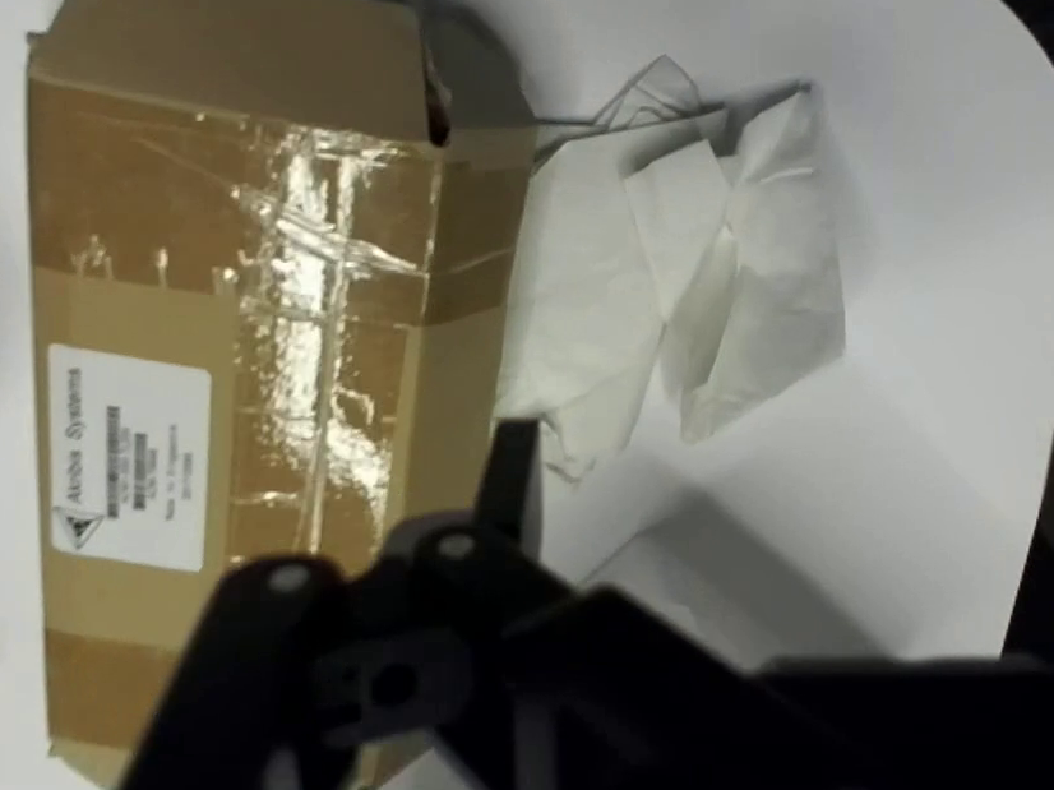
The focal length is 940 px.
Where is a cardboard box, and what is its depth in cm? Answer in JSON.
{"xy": [276, 239], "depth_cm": 27.5}
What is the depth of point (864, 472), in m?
0.406
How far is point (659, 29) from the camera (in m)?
0.323
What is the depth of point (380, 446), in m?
0.300
